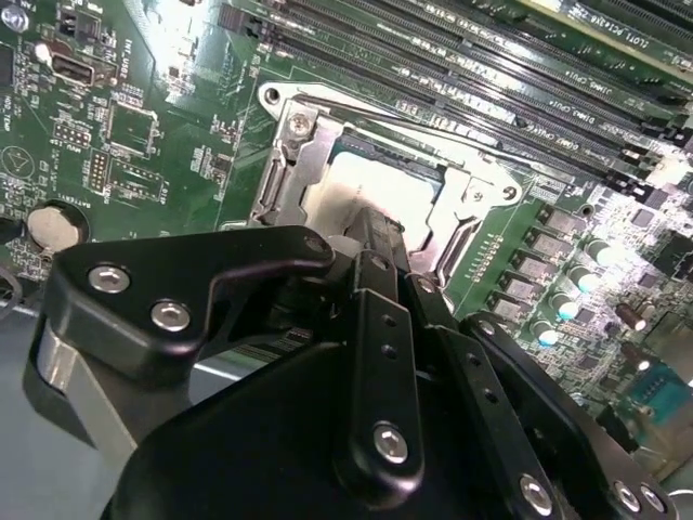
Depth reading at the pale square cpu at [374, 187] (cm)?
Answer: 15.7
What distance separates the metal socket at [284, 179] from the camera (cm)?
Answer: 15.8
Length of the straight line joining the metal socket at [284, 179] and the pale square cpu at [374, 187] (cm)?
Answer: 3.3
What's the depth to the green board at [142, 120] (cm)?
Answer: 15.7
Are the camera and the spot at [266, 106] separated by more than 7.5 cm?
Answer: Yep
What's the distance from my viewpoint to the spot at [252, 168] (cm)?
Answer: 16.3
